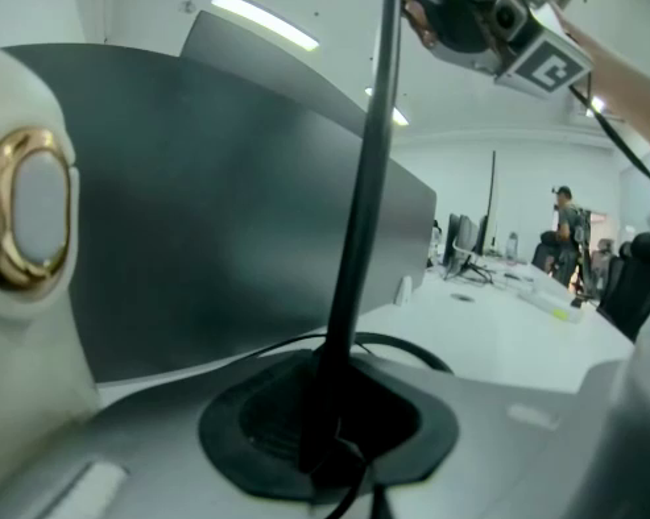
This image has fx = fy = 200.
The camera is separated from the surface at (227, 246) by 0.16 m.
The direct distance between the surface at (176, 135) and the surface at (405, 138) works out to 5.10 m.
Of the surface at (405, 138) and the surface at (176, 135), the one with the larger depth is the surface at (405, 138).
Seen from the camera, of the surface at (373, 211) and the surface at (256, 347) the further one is the surface at (256, 347).
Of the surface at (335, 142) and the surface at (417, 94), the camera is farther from the surface at (417, 94).
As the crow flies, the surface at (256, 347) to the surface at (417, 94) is 4.51 m.
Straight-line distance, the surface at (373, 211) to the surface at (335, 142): 0.17 m.
